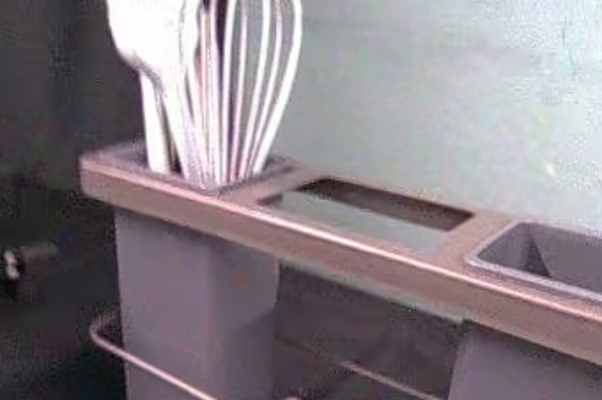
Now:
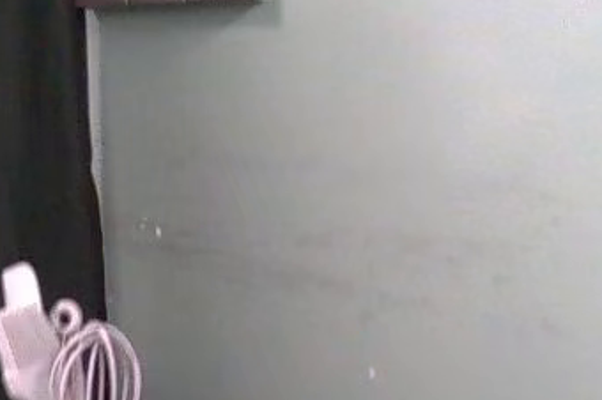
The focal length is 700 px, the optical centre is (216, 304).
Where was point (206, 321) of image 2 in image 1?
[347, 108]
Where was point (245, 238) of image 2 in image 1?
[403, 0]
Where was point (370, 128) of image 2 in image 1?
out of view
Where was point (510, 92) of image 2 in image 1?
out of view
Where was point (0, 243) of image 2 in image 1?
hidden
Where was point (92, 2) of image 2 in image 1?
out of view
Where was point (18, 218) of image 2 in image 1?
out of view
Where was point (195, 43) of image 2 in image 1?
out of view
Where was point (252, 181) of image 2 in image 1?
out of view
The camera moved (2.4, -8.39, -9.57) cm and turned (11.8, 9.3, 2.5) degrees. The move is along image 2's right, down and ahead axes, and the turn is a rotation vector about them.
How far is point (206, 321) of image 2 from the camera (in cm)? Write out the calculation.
Match in image 1: (347, 108)
Lens distortion: small
With the camera's turn undone = (347, 108) rotated by (-11.8, -9.3, -2.5) degrees = (224, 256)
Shift in y = 256 − 321 = -65 px
Pixels from centre = 256 − 304 = -48 px
Depth = (focal length × move down − pixels from centre × move ahead) ÷ shift = (700 × (-8.39) − (-48) × (-9.57)) ÷ (-65) = (-5873 − 459.36) ÷ (-65) = -6332.36 ÷ (-65) = 97.4 cm
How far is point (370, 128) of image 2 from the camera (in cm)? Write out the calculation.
Match in image 1: out of view, so can't triangulate
Depth by eye ≈ 79.5 cm
